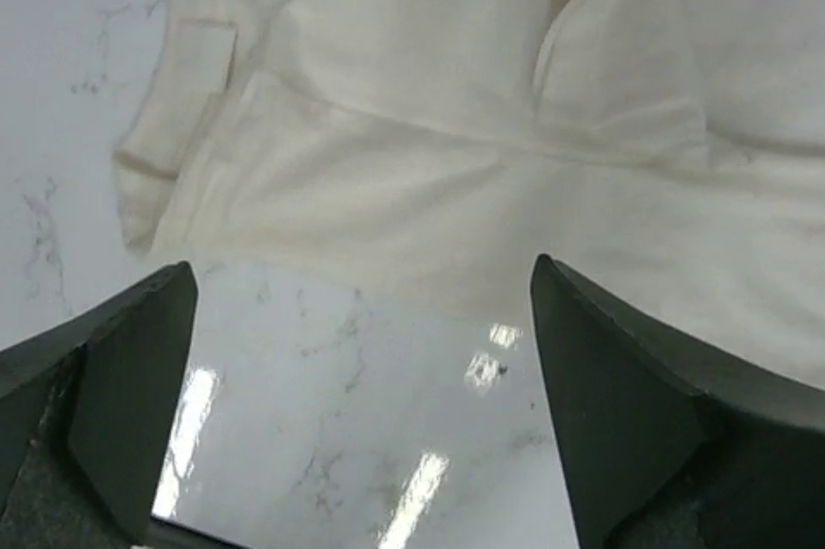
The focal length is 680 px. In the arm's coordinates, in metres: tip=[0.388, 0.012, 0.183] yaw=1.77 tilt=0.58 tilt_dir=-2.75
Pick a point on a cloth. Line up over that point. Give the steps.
Cloth: at (428, 83)
Spot straight below the gripper: (409, 120)
Offset right in the picture ≈ 0.009 m
Offset up in the picture ≈ 0.018 m
Picture right, in the arm's axes = (cos(yaw), sin(yaw)) = (cos(1.77), sin(1.77)) = (-0.198, 0.980)
Picture up, in the arm's axes = (-sin(yaw), cos(yaw)) = (-0.980, -0.198)
Move = offset right · picture right + offset up · picture up = 0.009 · (-0.198, 0.980) + 0.018 · (-0.980, -0.198) = (-0.019, 0.005) m
Target = tip + move = (0.388, 0.012) + (-0.019, 0.005) = (0.369, 0.017) m
Length of the move = √((-0.019)² + 0.005²) = 0.01965 m
Lined up to begin with (within 0.02 m)? 0.01965 < 0.02, so yes
